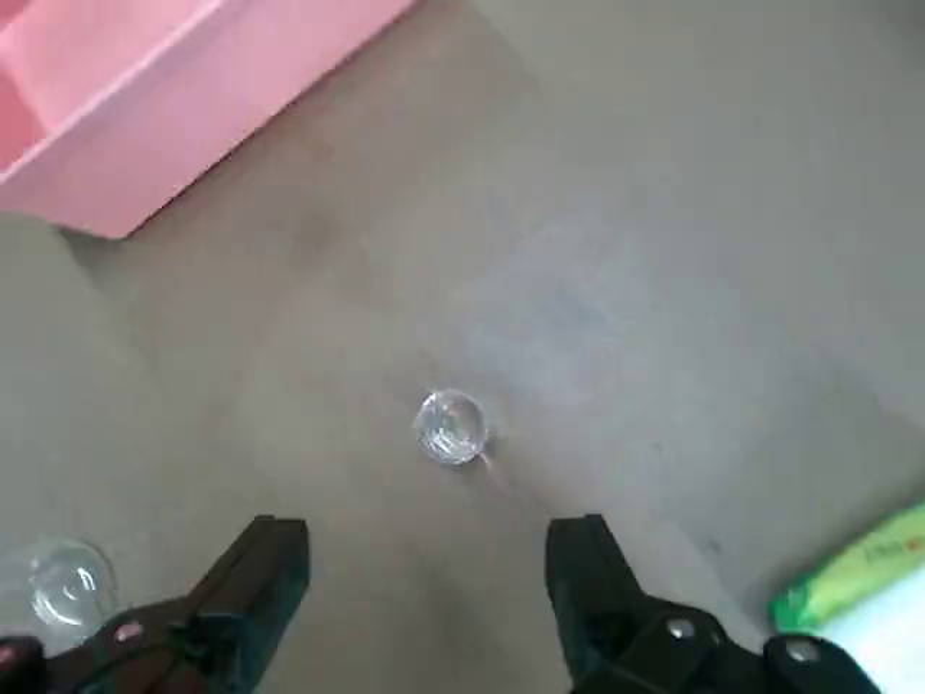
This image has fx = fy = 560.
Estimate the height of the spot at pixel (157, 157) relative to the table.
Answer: 4.2 centimeters.
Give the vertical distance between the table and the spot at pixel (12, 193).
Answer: 8.9 centimeters.
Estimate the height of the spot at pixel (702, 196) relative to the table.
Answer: 0.0 centimeters.
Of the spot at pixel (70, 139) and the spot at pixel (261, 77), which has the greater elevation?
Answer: The spot at pixel (70, 139).
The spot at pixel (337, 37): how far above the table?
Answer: 2.5 centimeters.
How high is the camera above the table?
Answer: 34.2 centimeters.
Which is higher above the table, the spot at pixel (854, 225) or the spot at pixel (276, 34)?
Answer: The spot at pixel (276, 34).
